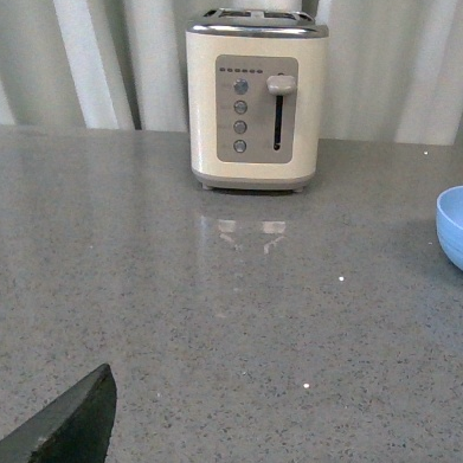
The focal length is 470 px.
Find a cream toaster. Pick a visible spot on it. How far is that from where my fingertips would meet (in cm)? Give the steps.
Where the fingertips would meet: pixel (304, 382), depth ≈ 10.2 cm
Cream toaster: pixel (257, 62), depth ≈ 47.2 cm
Ahead = object depth - fingertip depth = 47.2 - 10.2 = 37.0 cm
Right of the fingertips ≈ -1.5 cm
Down from the fingertips ≈ -24.3 cm
Distance = sqrt(ahead^2 + right^2 + down^2) = sqrt(37.0^2 + (-1.5)^2 + (-24.3)^2) = 44.3 cm
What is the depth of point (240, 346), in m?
0.34
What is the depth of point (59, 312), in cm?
36.3
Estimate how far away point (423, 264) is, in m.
0.44
